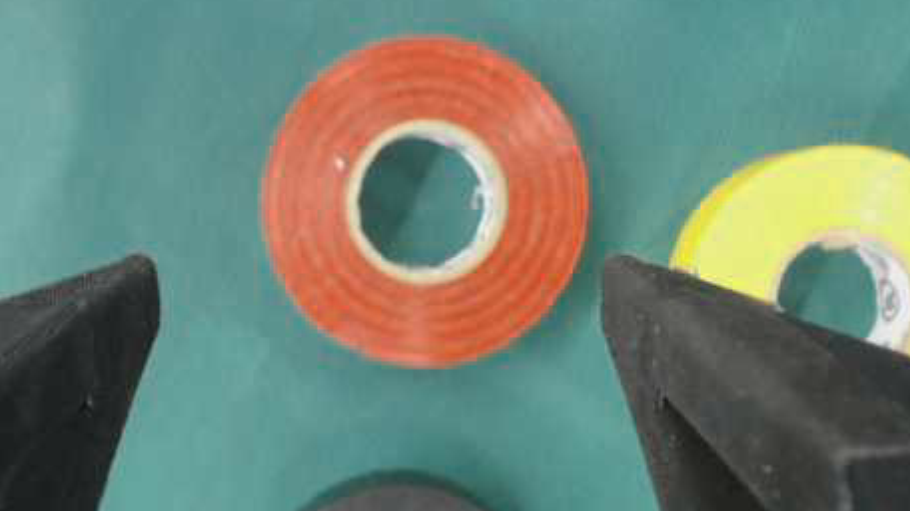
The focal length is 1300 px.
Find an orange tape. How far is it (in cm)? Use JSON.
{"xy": [450, 90], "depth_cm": 28.5}
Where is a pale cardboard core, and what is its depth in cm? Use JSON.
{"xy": [438, 130], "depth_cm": 28.6}
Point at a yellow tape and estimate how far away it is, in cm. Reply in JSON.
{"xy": [873, 200], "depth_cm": 29.5}
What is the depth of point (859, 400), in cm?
9.5
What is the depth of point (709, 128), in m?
0.308
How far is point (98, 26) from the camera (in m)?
0.296
